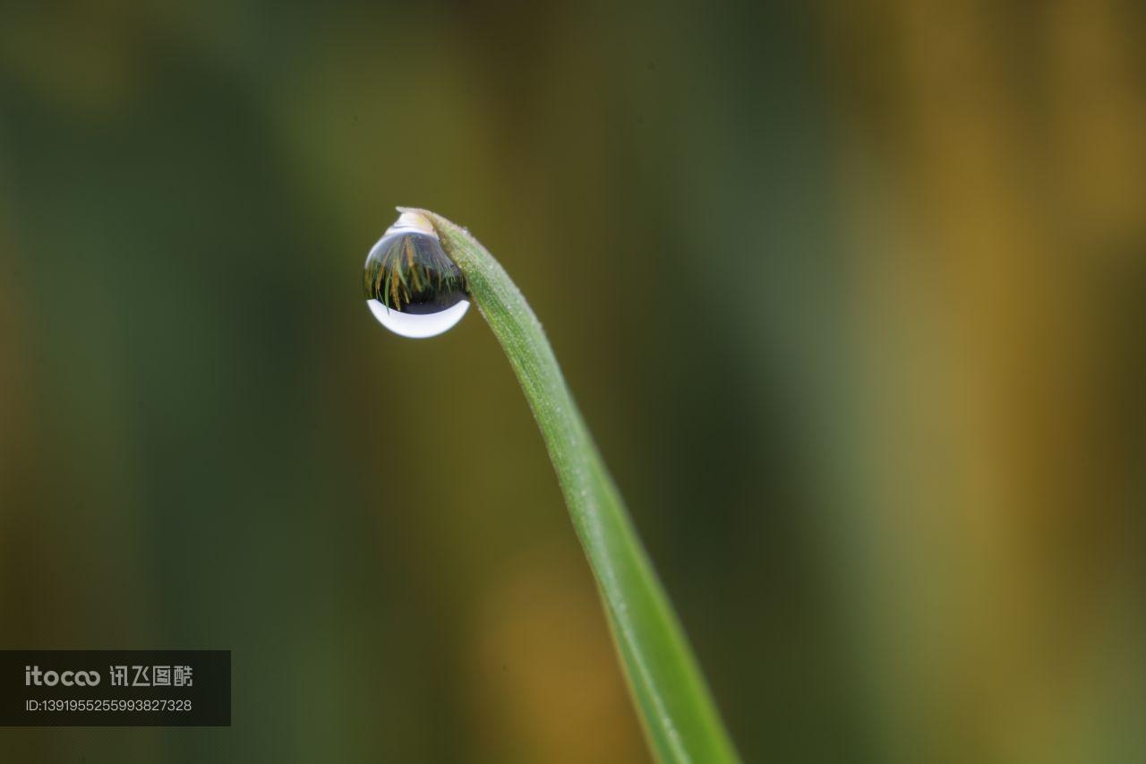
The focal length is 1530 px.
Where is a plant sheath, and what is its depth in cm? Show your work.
Pixel: (601, 524)
Opposite edges: (431, 212), (706, 763)
Size in the image = √((706 − 431)² + (763 − 212)²) = 616 px
Physical size ≈ 1.2 cm
Depth = focal length × physical size / size in the image = 1530 × 1.2 / 616 = 3.0 cm
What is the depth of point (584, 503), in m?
0.031
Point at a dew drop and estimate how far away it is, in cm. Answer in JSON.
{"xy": [414, 280], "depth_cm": 3.9}
